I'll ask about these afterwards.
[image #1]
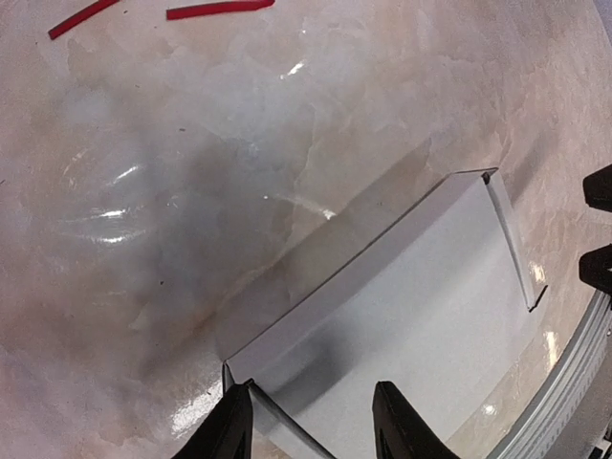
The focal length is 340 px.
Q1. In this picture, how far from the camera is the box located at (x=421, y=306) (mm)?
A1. Approximately 115 millimetres.

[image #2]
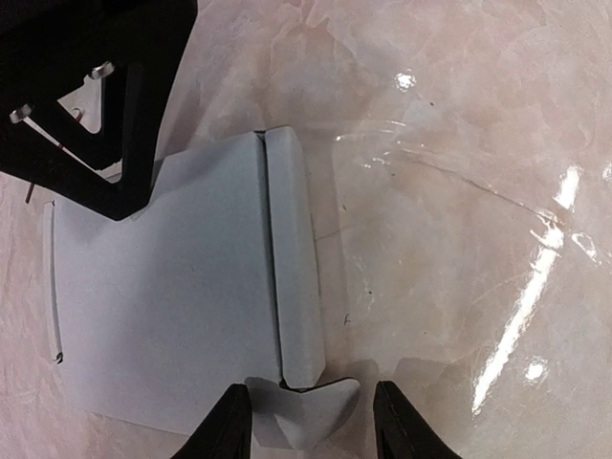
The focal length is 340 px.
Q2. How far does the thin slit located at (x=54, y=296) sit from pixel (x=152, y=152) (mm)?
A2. Estimated: 96 millimetres.

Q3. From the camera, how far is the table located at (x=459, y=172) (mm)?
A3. 109 millimetres.

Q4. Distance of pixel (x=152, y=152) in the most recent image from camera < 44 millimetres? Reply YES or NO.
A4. NO

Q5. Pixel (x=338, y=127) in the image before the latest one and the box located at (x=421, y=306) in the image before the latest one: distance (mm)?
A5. Around 74 millimetres, point to point.

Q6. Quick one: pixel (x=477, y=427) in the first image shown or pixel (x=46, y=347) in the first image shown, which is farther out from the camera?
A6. I think pixel (x=477, y=427) in the first image shown.

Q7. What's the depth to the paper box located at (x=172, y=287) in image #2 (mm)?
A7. Approximately 107 millimetres.

